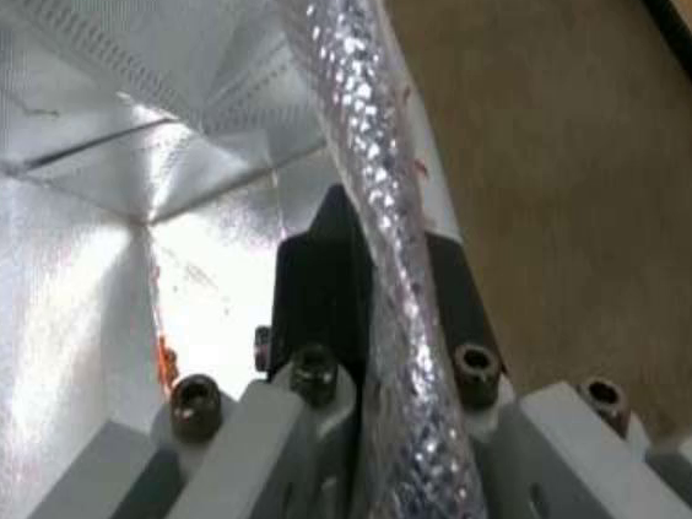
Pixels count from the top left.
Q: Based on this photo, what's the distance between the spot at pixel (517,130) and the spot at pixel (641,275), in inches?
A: 10.9 inches
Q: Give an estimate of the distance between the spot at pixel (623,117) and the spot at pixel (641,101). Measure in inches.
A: 1.9 inches
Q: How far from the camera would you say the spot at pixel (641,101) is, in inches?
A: 44.3 inches
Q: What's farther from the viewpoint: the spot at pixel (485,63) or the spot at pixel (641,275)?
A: the spot at pixel (485,63)
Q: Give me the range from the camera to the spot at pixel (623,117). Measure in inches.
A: 43.7 inches
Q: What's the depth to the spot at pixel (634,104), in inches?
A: 44.1 inches
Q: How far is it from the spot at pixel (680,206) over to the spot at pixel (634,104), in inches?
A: 6.8 inches
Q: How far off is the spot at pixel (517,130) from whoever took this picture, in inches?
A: 43.4 inches
